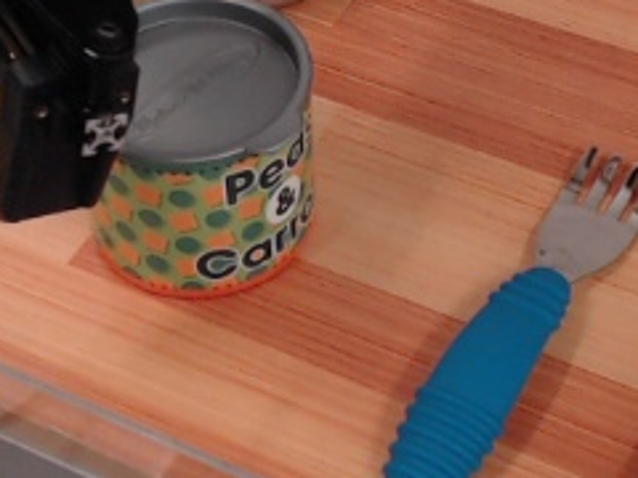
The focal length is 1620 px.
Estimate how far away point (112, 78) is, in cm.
35.1
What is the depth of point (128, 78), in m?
0.364
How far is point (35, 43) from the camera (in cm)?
36.7
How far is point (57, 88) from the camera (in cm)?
35.4
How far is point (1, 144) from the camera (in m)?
0.371
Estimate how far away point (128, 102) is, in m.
0.369
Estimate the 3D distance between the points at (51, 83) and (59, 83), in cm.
0.2
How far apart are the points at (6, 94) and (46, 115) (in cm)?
1.1
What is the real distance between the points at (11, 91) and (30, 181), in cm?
2.4
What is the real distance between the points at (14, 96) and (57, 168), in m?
0.031
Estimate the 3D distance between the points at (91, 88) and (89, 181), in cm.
4.6
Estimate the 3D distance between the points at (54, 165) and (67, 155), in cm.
0.4
